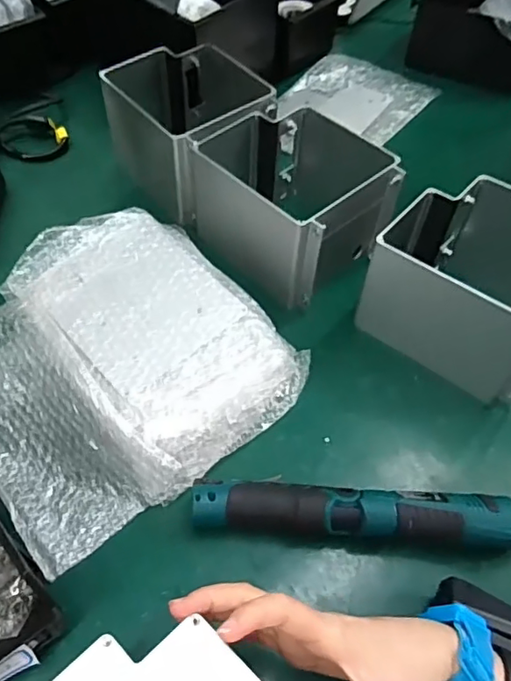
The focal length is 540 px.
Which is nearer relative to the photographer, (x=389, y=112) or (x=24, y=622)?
(x=24, y=622)

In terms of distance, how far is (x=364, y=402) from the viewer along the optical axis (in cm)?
49.9

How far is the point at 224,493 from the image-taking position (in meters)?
0.39

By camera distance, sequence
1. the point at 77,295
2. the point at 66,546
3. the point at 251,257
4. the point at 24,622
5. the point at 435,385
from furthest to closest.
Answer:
1. the point at 251,257
2. the point at 435,385
3. the point at 77,295
4. the point at 66,546
5. the point at 24,622

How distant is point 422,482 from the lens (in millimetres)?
450

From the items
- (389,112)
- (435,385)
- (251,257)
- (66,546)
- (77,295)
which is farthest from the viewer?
(389,112)

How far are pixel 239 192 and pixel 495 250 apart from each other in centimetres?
27.9

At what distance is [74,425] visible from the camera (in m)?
0.42

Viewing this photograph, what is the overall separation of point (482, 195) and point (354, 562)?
1.295ft

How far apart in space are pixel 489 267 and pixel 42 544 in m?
0.52

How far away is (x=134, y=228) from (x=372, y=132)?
0.36 metres

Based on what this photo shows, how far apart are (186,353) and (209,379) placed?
28 millimetres

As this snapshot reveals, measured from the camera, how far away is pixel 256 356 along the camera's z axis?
1.430 ft

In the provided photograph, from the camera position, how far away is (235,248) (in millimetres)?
586

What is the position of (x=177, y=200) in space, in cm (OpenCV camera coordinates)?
(-8.7, -14.4, 61.1)

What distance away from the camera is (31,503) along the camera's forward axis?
0.41 meters

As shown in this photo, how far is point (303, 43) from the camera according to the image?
0.78m

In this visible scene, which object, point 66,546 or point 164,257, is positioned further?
point 164,257

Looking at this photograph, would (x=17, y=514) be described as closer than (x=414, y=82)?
Yes

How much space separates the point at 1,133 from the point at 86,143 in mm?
103

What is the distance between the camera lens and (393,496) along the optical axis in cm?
40.2

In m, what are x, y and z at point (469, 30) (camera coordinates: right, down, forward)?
(0.253, -0.364, 0.768)

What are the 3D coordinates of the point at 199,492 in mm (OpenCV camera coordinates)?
(-42, 114, 390)
